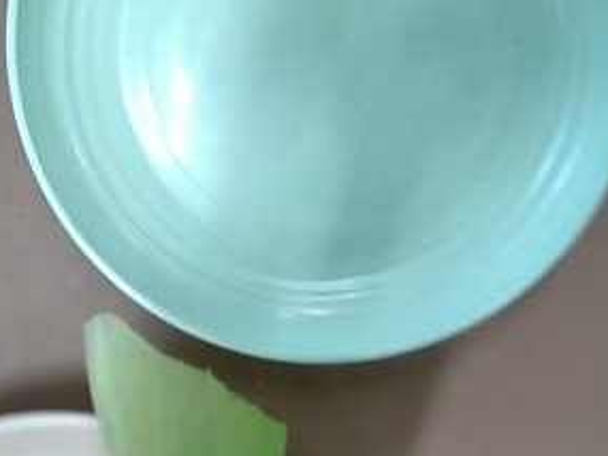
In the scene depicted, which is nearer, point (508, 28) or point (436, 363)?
point (508, 28)

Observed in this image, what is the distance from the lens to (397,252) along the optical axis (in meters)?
0.29

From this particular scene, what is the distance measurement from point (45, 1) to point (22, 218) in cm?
7.7

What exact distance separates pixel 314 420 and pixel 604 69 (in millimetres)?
157

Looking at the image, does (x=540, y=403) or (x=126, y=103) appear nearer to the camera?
(x=126, y=103)

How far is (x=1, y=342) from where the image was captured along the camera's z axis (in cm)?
29.5

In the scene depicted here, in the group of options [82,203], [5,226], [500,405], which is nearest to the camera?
[82,203]

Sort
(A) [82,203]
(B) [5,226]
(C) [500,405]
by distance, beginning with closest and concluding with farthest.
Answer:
(A) [82,203], (B) [5,226], (C) [500,405]

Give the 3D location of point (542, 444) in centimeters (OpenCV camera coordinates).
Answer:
(8.9, 8.1, 31.1)

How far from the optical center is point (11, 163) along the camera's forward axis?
284 millimetres

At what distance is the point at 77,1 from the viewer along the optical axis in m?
0.26

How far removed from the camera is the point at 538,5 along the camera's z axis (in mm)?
274

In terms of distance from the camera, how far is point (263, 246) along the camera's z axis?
28.5 centimetres

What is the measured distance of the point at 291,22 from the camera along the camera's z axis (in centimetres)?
27.5

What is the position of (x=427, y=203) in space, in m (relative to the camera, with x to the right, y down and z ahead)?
(0.042, -0.008, 0.286)

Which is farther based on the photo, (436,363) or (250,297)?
(436,363)

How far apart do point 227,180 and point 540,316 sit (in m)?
0.12

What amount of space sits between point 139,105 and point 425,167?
9.9cm

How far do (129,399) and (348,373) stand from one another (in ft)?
0.58

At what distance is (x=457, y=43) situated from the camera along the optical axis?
27.9cm

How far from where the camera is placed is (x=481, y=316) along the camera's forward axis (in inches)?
10.70

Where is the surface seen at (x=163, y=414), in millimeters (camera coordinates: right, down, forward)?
(-23, 31, 134)

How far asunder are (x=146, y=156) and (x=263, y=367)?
8.8cm
